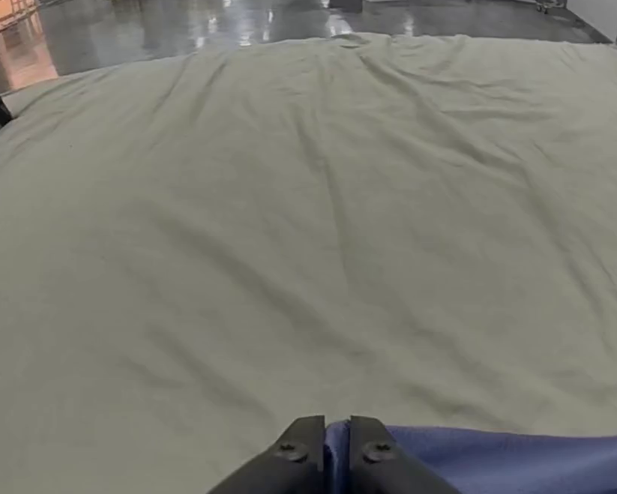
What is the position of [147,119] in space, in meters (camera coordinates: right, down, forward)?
(-0.220, -0.170, 0.535)

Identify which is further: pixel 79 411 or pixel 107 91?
pixel 107 91

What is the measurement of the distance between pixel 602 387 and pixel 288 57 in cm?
63.4

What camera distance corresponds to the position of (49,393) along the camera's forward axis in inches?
10.03

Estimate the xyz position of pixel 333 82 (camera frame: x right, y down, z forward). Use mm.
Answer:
(34, -234, 572)

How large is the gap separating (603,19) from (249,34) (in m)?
2.349

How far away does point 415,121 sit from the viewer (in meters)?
0.481

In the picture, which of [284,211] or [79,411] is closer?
[79,411]

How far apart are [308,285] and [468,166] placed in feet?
0.720

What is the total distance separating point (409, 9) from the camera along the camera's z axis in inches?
104.81

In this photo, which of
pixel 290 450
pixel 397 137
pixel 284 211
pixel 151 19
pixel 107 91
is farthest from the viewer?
pixel 151 19

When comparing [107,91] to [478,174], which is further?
[107,91]

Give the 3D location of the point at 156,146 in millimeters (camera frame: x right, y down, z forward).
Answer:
(-182, -118, 477)

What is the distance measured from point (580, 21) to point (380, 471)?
11.430 feet

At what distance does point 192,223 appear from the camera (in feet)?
1.218

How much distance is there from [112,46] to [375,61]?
2840mm

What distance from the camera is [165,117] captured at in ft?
1.744

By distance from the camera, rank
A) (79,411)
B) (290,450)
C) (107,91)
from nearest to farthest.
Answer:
(290,450), (79,411), (107,91)

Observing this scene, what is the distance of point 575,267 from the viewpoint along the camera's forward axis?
0.305 meters

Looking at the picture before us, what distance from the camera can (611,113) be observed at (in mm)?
496

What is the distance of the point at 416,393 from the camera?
9.64 inches

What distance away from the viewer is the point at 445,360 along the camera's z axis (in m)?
0.259
